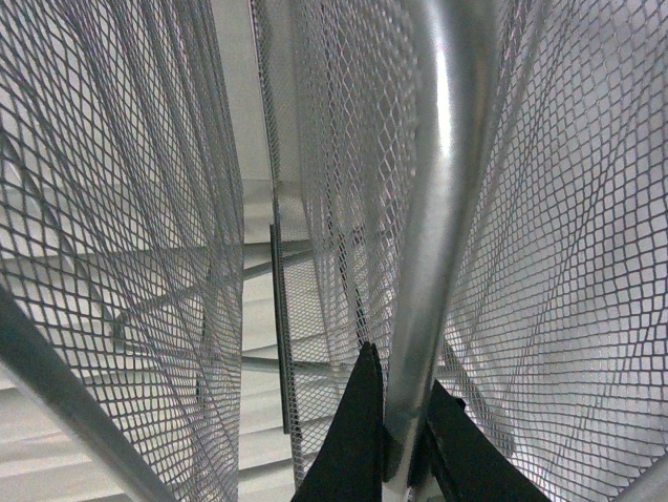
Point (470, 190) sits 6.7 cm from the camera.
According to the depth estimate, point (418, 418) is 7.3 cm from the camera.
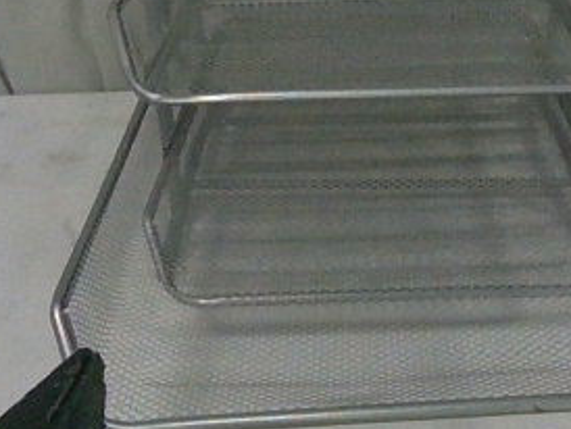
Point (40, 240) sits 59.7 cm from the camera.
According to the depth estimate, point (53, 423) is 8.7 cm from the camera.
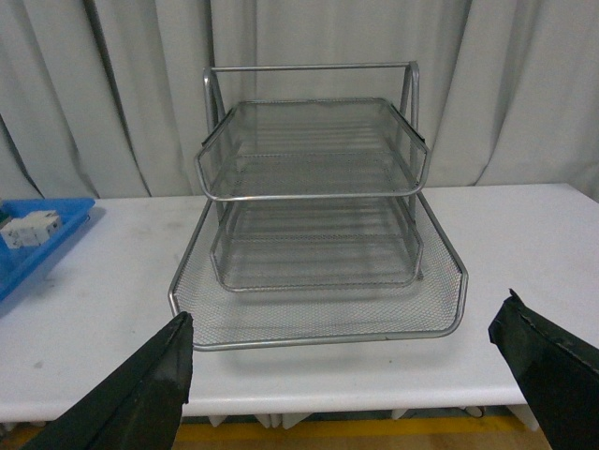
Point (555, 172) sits 73.9 cm from the camera.
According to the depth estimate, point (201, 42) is 59.7 cm from the camera.
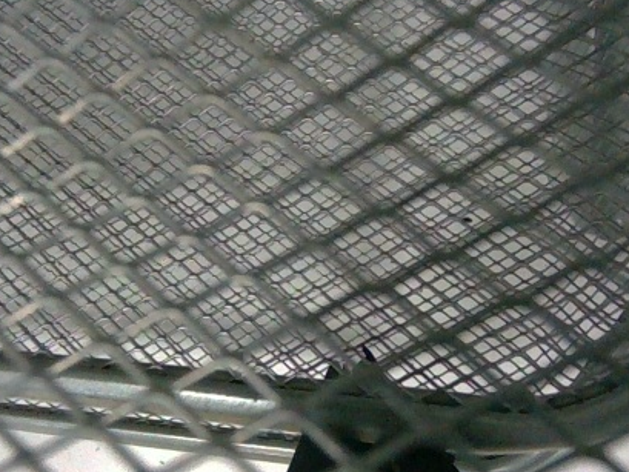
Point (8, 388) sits 9.2 cm from the camera.
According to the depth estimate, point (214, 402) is 9.0 cm from the camera.
